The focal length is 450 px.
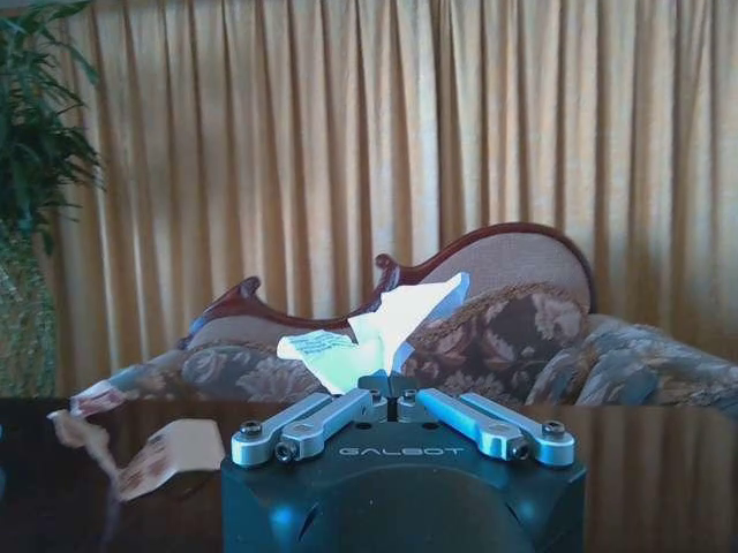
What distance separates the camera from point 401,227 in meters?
2.332

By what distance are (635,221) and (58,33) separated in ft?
10.276

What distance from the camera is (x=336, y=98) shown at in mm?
2306

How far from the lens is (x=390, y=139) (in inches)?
89.83

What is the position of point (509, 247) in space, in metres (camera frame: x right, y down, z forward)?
(0.551, -0.124, 1.725)

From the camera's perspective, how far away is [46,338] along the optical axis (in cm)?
194.2

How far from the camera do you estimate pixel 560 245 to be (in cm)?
171.3

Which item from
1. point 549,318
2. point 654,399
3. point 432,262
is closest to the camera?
point 654,399

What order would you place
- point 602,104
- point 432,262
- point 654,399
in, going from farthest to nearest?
point 602,104 > point 432,262 > point 654,399

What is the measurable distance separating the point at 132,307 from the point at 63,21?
1.567m

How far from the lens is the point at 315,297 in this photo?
2438mm

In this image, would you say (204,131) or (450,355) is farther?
(204,131)

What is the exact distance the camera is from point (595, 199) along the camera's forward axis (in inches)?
87.81

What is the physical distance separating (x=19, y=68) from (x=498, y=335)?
2168mm

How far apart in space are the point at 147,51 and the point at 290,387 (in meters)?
2.010

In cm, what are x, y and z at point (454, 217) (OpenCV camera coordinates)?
(46.3, -32.1, 232.3)

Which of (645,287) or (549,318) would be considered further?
(645,287)

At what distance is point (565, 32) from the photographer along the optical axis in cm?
218.6

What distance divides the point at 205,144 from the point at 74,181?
0.654 metres

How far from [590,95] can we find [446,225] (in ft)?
3.065

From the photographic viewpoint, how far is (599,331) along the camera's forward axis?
1.480 meters

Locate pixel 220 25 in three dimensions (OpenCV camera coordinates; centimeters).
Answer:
(-75.0, -132.4, 233.5)

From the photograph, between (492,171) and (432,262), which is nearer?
(432,262)
